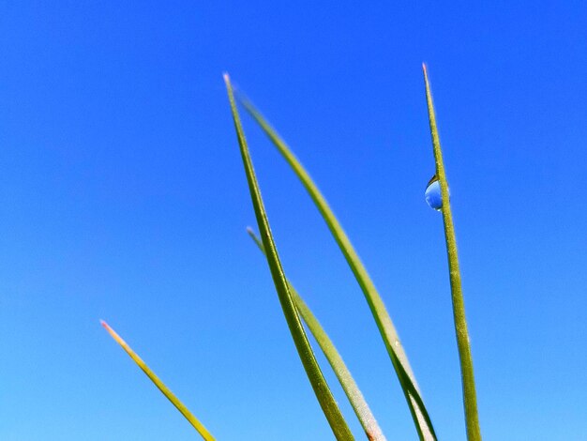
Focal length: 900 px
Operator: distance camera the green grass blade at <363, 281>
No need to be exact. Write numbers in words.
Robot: sixty-two millimetres
